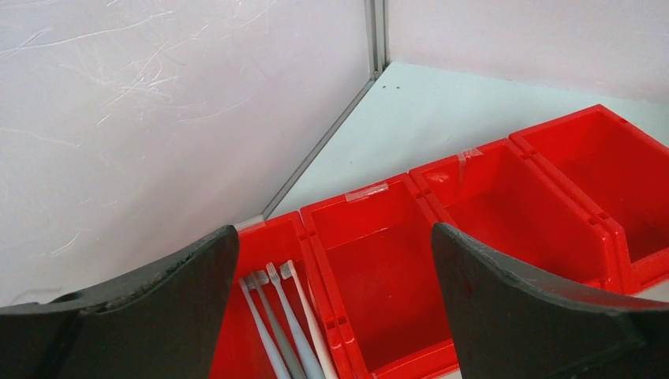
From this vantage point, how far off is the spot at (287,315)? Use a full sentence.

The spot at (287,315) lies at roughly 329 mm from the camera.

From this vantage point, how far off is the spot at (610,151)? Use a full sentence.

The spot at (610,151) lies at roughly 382 mm from the camera.

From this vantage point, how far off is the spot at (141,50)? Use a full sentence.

The spot at (141,50) lies at roughly 294 mm from the camera.

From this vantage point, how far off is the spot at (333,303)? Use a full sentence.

The spot at (333,303) lies at roughly 275 mm from the camera.

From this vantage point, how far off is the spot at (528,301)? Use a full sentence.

The spot at (528,301) lies at roughly 73 mm from the camera.

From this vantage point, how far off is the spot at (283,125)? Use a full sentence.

The spot at (283,125) lies at roughly 498 mm from the camera.

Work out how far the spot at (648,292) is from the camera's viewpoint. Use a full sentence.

The spot at (648,292) lies at roughly 321 mm from the camera.

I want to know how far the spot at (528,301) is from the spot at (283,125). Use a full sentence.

The spot at (283,125) lies at a distance from the spot at (528,301) of about 457 mm.

